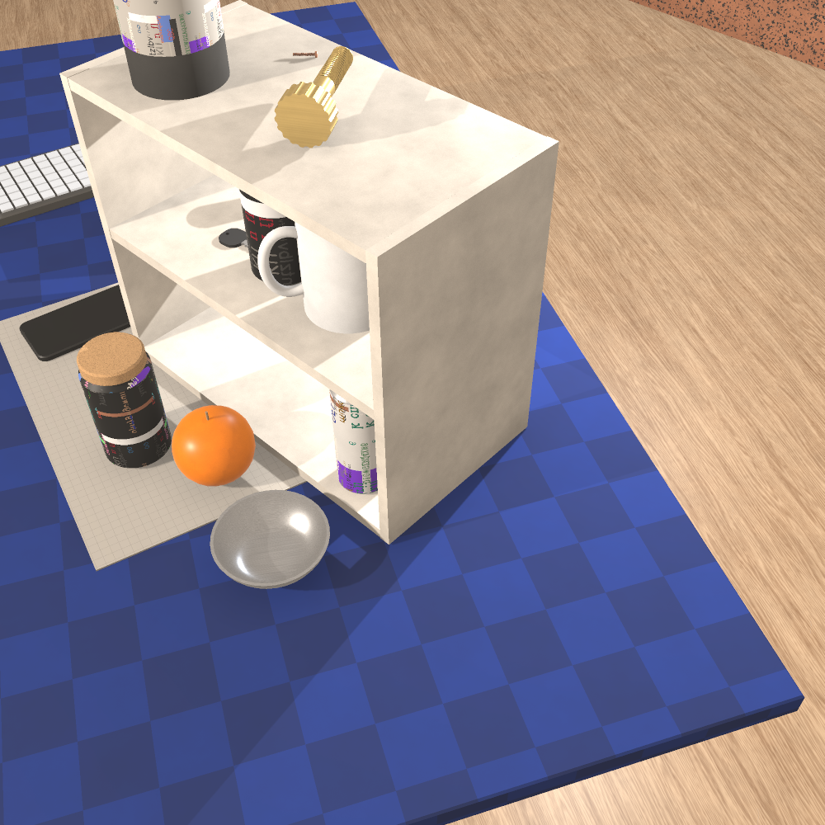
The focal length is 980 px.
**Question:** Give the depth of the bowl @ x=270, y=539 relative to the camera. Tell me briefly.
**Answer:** About 949 millimetres.

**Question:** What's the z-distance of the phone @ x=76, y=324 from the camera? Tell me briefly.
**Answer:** Roughly 1163 millimetres.

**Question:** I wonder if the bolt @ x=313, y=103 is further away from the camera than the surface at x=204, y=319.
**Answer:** No.

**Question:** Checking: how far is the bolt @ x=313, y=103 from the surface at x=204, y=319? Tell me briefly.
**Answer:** Just about 444 millimetres.

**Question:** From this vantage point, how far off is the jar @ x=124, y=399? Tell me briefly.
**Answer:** 941 millimetres, roughly.

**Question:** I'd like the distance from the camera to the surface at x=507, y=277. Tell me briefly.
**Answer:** Somewhere near 858 millimetres.

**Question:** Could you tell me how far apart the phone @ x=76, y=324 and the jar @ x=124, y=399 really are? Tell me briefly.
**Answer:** The distance is about 270 millimetres.

